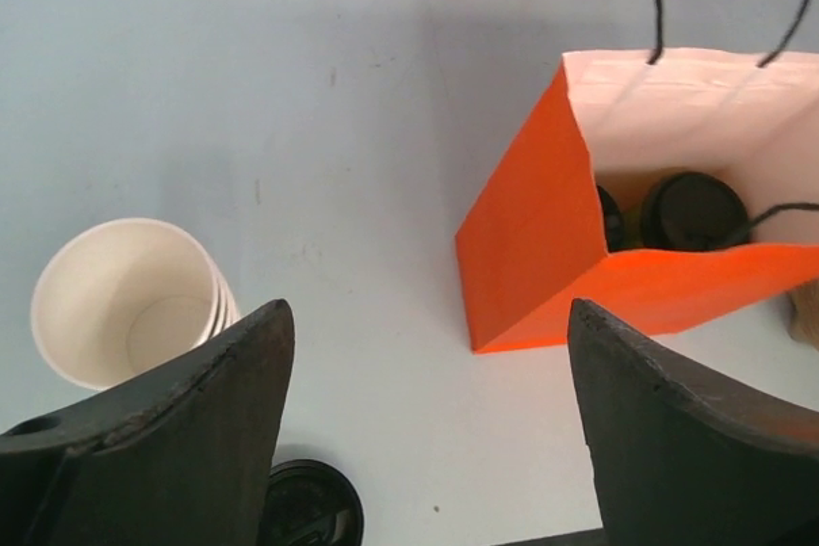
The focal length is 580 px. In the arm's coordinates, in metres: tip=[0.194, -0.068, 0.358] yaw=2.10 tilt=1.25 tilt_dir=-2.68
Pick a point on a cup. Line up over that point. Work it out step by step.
Cup: at (131, 300)
Spot straight below the gripper: (357, 415)
Error right in the image ≈ -0.149 m
Error up in the image ≈ 0.060 m
Image right, in the arm's axes = (cos(yaw), sin(yaw)) = (cos(2.10), sin(2.10)) = (-0.505, 0.863)
Image up, in the arm's axes = (-sin(yaw), cos(yaw)) = (-0.863, -0.505)
Move = error right · image right + error up · image up = -0.149 · (-0.505, 0.863) + 0.060 · (-0.863, -0.505) = (0.023, -0.159) m
Target = tip + move = (0.194, -0.068) + (0.023, -0.159) = (0.217, -0.227) m
Distance to move = √(0.023² + (-0.159)²) = 0.161 m
Already lined up (within 0.02 m)? 0.161 ≥ 0.02, so no
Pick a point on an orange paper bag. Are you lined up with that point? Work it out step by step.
Orange paper bag: at (789, 128)
Spot straight below the gripper: (357, 415)
Error right in the image ≈ 0.288 m
Error up in the image ≈ 0.184 m
Image right, in the arm's axes = (cos(yaw), sin(yaw)) = (cos(2.10), sin(2.10)) = (-0.505, 0.863)
Image up, in the arm's axes = (-sin(yaw), cos(yaw)) = (-0.863, -0.505)
Move = error right · image right + error up · image up = 0.288 · (-0.505, 0.863) + 0.184 · (-0.863, -0.505) = (-0.304, 0.156) m
Target = tip + move = (0.194, -0.068) + (-0.304, 0.156) = (-0.110, 0.088) m
Distance to move = √((-0.304)² + 0.156²) = 0.342 m
Lined up (within 0.02 m)? 0.342 ≥ 0.02, so no
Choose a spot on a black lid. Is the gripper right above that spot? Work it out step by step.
Black lid: at (693, 212)
Spot straight below the gripper: (357, 415)
Error right in the image ≈ 0.239 m
Error up in the image ≈ 0.139 m
Image right, in the arm's axes = (cos(yaw), sin(yaw)) = (cos(2.10), sin(2.10)) = (-0.505, 0.863)
Image up, in the arm's axes = (-sin(yaw), cos(yaw)) = (-0.863, -0.505)
Move = error right · image right + error up · image up = 0.239 · (-0.505, 0.863) + 0.139 · (-0.863, -0.505) = (-0.241, 0.136) m
Target = tip + move = (0.194, -0.068) + (-0.241, 0.136) = (-0.047, 0.068) m
Distance to move = √((-0.241)² + 0.136²) = 0.277 m
Lined up (within 0.02 m)? 0.277 ≥ 0.02, so no
